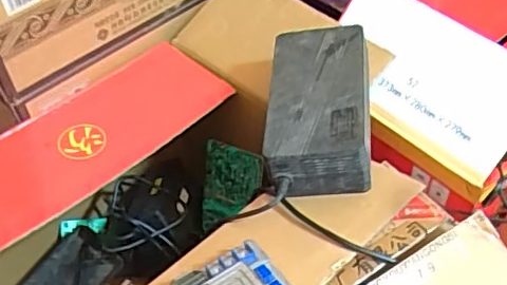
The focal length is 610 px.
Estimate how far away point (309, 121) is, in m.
0.63
